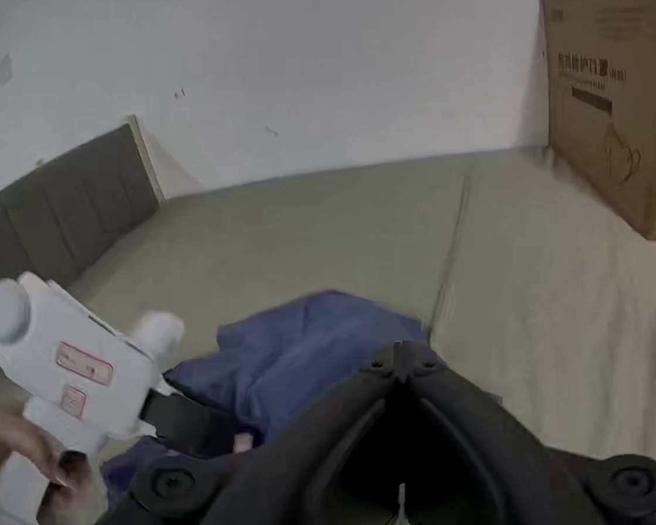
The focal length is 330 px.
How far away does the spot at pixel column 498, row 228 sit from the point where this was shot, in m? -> 0.581
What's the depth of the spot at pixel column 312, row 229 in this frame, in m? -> 0.766
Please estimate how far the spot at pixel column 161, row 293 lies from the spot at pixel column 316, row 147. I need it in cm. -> 67.2
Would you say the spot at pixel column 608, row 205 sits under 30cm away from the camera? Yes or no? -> no
